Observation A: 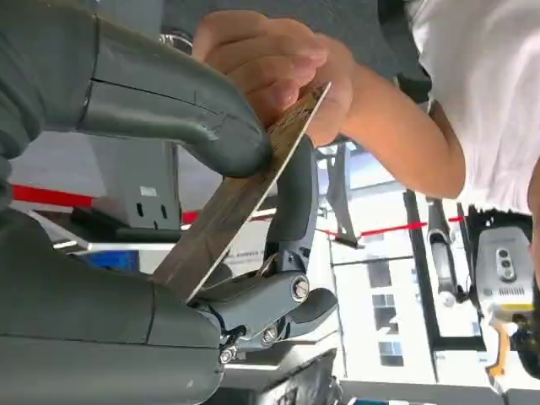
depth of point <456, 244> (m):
1.67
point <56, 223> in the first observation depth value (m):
0.98
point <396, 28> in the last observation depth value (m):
0.77
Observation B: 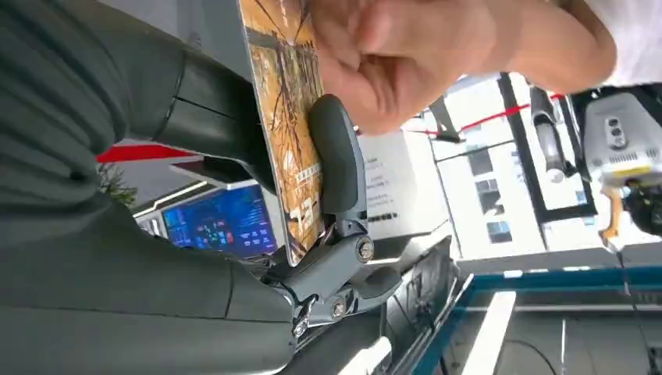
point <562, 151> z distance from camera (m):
1.55
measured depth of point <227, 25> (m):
1.19
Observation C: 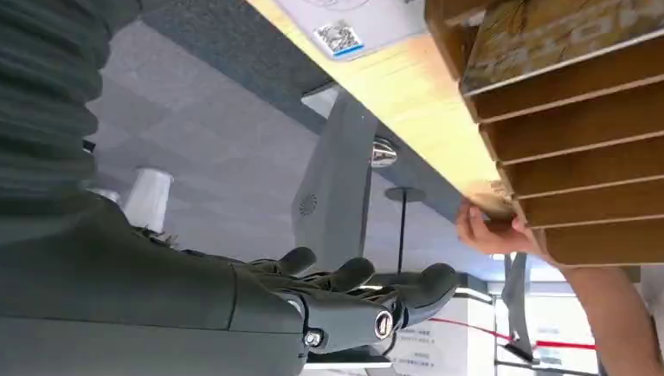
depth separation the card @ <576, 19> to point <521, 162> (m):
0.11
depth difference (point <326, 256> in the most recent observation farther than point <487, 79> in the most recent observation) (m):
1.20
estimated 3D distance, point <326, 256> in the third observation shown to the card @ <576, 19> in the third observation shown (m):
1.25
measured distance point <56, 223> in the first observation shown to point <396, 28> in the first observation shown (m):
0.98
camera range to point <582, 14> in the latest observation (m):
0.11
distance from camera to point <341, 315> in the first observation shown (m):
5.17
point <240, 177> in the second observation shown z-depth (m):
1.03
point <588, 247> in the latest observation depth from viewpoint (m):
0.23
